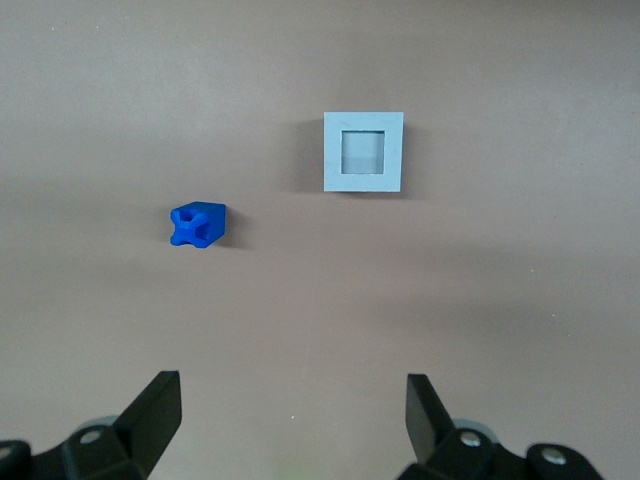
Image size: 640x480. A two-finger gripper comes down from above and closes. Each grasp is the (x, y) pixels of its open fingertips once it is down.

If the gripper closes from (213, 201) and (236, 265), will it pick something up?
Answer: No

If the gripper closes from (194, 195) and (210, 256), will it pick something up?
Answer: Yes

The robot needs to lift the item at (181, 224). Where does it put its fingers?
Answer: [[179, 197], [207, 255]]

